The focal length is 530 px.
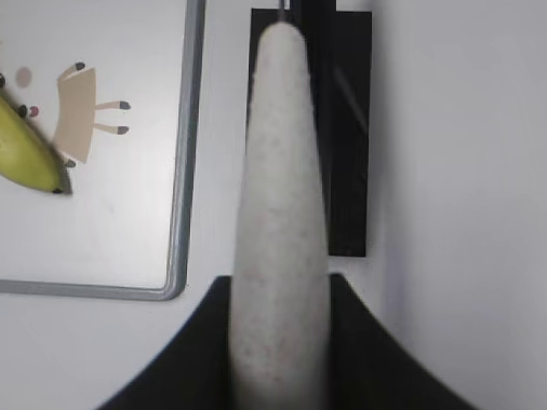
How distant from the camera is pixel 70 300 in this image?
334mm

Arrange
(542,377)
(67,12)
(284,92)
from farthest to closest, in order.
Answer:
(67,12)
(542,377)
(284,92)

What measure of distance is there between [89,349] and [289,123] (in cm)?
28.0

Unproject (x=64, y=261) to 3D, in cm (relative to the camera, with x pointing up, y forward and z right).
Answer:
(-3.5, 33.2, -12.9)

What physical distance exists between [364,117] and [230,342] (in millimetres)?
260

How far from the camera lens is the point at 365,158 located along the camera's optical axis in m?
0.329

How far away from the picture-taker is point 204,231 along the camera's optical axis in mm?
335

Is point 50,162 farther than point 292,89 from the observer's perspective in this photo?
Yes

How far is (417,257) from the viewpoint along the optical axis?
32.7cm

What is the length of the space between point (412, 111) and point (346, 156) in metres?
0.052

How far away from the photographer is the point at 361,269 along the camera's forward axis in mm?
328

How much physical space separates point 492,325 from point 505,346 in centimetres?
1.5

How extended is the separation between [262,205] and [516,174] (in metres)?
0.277

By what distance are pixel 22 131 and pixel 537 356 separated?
334 millimetres

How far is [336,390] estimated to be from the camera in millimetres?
91

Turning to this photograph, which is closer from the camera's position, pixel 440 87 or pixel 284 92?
pixel 284 92

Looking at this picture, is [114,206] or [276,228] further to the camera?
[114,206]

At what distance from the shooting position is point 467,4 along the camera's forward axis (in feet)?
1.101

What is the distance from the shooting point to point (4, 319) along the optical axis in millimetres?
336

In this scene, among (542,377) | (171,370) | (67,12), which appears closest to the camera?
(171,370)

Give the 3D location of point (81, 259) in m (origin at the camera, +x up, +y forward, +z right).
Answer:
(-0.034, 0.331, -0.118)

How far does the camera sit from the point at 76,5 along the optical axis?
13.49 inches

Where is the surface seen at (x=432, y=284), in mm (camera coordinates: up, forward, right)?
(-49, 325, 98)
